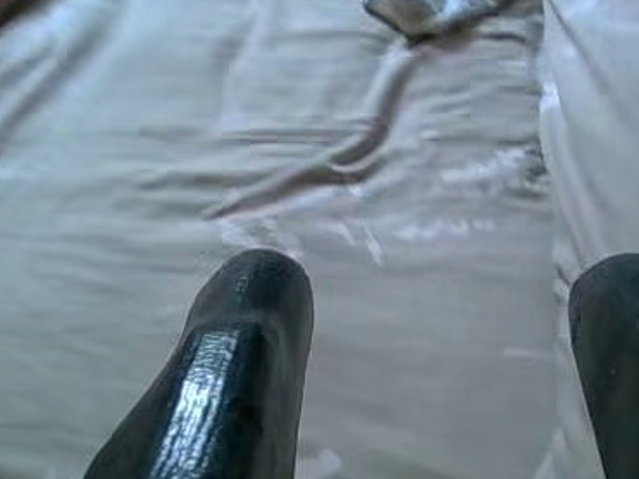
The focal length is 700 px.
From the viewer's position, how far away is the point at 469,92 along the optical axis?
57.8 cm

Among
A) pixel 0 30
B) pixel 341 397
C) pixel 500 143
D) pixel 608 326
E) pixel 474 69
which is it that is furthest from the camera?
pixel 0 30

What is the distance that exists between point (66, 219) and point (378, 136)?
0.822 ft

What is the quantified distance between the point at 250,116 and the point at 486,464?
36.7cm

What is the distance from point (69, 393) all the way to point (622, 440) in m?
0.410

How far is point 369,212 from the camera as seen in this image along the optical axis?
50.2 centimetres

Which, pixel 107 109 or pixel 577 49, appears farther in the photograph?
pixel 107 109

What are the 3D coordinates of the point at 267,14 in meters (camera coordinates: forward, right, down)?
(0.710, -0.051, -0.227)

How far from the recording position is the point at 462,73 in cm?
59.7

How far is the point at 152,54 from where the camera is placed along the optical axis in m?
0.697

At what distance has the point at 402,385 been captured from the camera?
397 mm

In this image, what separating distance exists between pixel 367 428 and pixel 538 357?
107 mm

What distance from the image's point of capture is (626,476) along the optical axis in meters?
0.080

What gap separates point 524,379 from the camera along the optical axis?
38.3 centimetres

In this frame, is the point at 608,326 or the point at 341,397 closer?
the point at 608,326

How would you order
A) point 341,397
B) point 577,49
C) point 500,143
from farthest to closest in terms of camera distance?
point 500,143
point 577,49
point 341,397

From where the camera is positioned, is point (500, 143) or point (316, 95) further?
point (316, 95)

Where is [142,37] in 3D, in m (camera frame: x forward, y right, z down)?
(0.722, -0.178, -0.204)

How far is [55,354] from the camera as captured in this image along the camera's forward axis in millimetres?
462

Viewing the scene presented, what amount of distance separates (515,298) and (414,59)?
0.284 m

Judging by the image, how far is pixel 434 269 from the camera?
0.452 m

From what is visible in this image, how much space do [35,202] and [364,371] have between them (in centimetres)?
31.9

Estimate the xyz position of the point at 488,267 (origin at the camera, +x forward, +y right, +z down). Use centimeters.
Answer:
(44.5, 11.1, 1.9)
